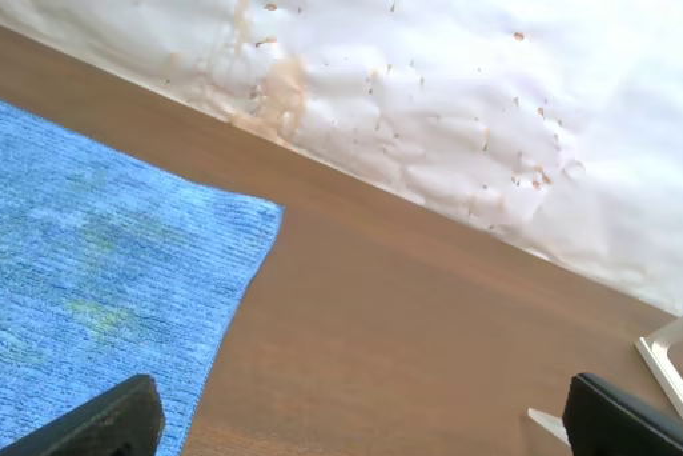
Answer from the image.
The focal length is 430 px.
Laterally, the blue woven cloth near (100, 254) lies away from the gripper tips by 7.8 inches left.
In this image, the depth of the blue woven cloth is roughly 12.4 inches.
